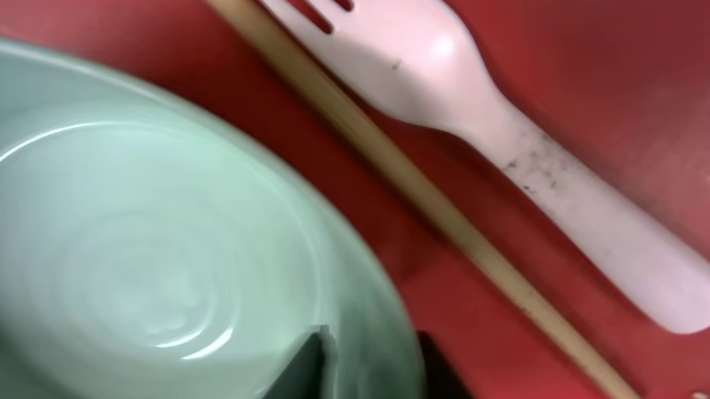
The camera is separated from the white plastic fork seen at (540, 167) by 9.8 centimeters.
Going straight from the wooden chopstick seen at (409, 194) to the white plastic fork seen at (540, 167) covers 3.2 centimeters.
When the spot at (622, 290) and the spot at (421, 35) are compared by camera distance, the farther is the spot at (622, 290).
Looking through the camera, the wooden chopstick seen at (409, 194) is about 10.1 centimeters away.
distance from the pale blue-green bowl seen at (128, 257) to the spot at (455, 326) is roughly 8.9 centimeters
